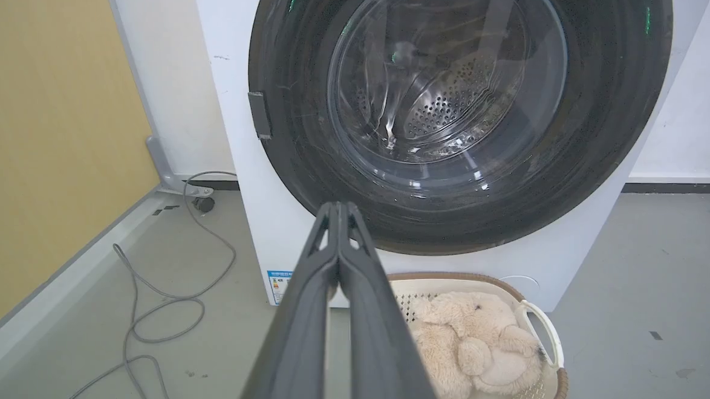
depth of point (45, 237) relative to point (556, 227), how much more
A) 34 cm
B) 16 cm
C) 8 cm
B)
What distance is there between point (45, 237) and point (420, 308)?
A) 88 cm
B) 58 cm
A)
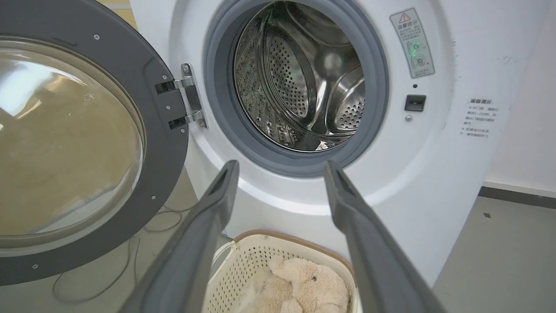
depth of point (151, 151) relative to point (66, 66), how much more
A) 12 cm
B) 18 cm
A)
What distance is there between point (78, 27) and point (382, 115)?
A) 138 cm
B) 26 cm
C) 79 cm
D) 45 cm
D)
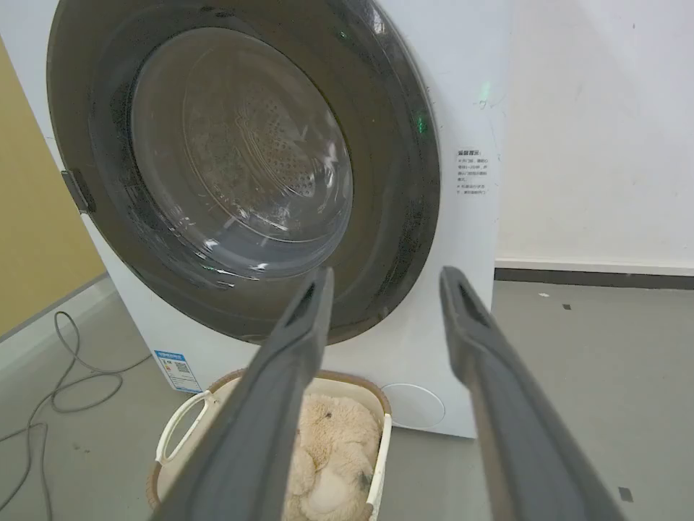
depth of point (209, 200) relative to point (363, 231), how much more
A) 13 cm
B) 28 cm
C) 6 cm
D) 58 cm
A)
What distance is there between point (363, 231) and point (209, 200)?
A) 26 cm
B) 12 cm
A)
